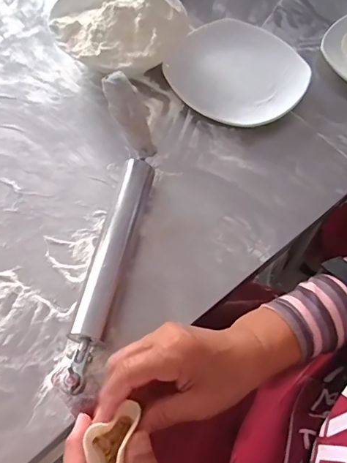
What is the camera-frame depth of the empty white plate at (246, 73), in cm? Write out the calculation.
Edge pixels: (187, 34), (290, 111)
Real span across the view ≈ 17.3 cm
Span in pixels = sqrt((290 - 187)^2 + (111 - 34)^2) = 129 px
Focal length ≈ 450 px
Distance = focal length * real span / span in pixels = 450 * 17.3 / 129 = 60.3 cm
